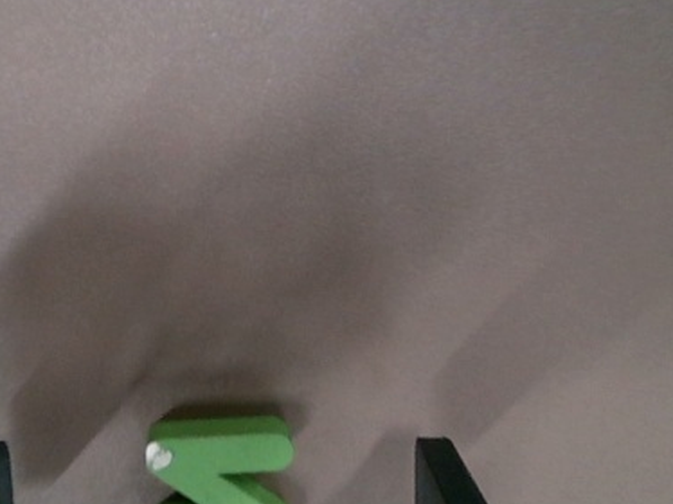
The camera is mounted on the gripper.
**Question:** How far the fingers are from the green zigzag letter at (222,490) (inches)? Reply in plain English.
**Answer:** Straight-line range from the fingertips to the green zigzag letter at (222,490): 0.5 inches.

